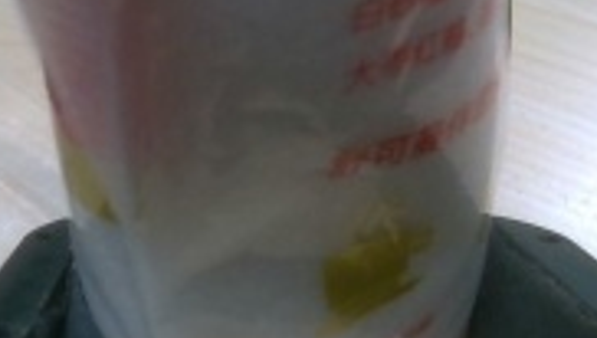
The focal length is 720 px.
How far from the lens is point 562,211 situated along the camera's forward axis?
263 mm

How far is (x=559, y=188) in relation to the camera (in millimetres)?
275

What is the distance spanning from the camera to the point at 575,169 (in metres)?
0.285

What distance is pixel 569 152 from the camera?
0.964ft

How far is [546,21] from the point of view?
1.282ft

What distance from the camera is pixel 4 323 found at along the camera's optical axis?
0.069 meters

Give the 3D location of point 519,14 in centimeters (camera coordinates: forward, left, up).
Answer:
(39.7, -11.5, 8.1)

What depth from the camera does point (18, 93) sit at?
0.314 meters

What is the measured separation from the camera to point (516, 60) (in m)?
0.354

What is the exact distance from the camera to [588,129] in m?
0.308
